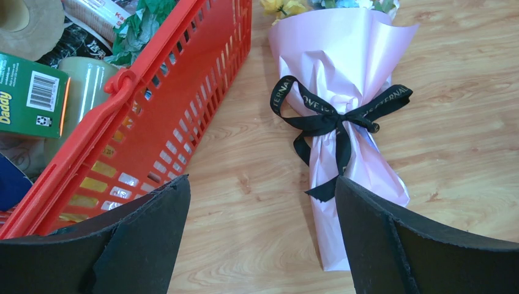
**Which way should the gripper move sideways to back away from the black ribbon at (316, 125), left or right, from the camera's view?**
left

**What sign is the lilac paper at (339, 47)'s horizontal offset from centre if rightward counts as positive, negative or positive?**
positive

